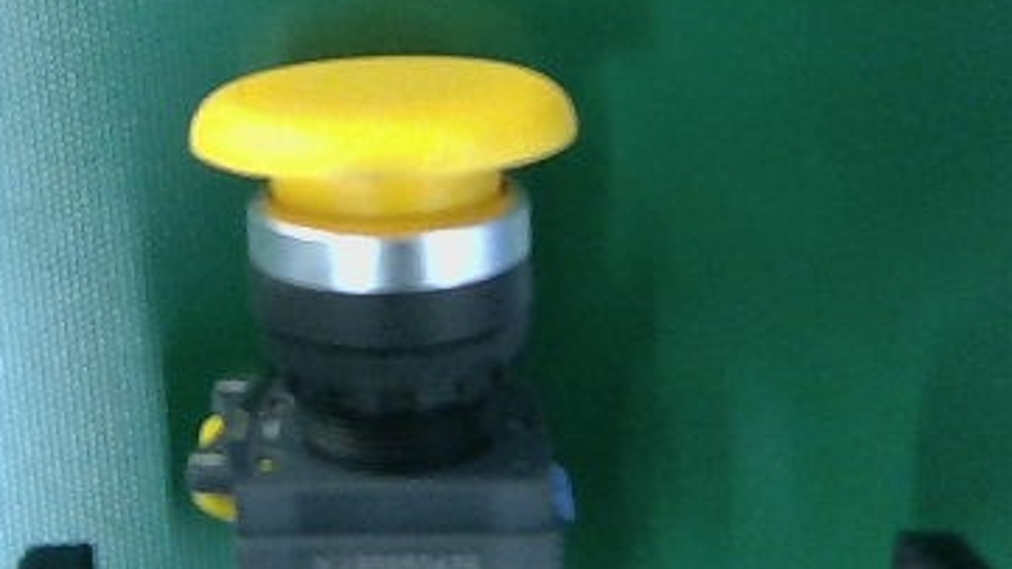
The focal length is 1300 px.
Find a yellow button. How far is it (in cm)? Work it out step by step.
Location: (363, 138)
Endpoints: (192, 142), (567, 142)
Size in pixels = 567 − 192 = 375 px
True size ≈ 4.1 cm
Distance = focal length × true size ÷ size in pixels = 1300 × 4.1 ÷ 375 = 14.2 cm
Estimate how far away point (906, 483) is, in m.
0.161
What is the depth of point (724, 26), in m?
0.155
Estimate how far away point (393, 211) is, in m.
0.136
